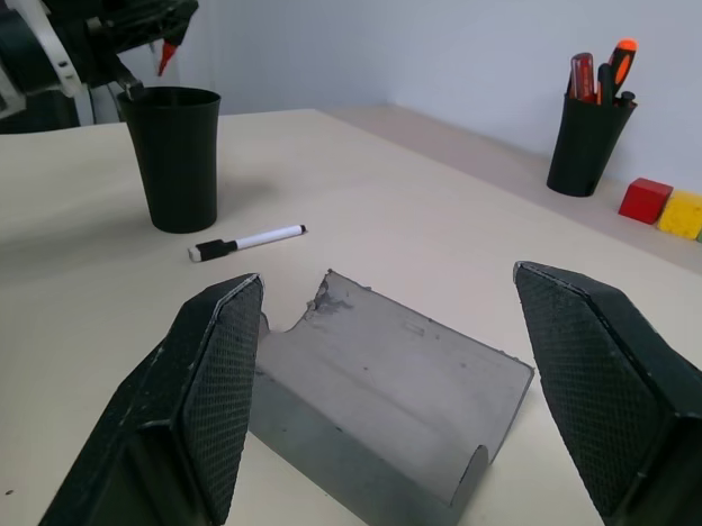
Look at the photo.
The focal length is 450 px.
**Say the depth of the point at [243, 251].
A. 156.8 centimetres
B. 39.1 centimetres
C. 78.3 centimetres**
B

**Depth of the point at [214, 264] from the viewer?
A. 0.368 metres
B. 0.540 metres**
A

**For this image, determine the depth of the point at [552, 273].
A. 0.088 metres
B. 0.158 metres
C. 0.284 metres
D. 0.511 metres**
A

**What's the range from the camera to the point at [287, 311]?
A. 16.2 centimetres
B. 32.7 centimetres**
B

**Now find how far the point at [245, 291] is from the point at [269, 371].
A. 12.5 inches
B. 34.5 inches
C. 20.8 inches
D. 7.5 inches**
D

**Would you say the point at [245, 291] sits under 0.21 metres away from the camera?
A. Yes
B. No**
A

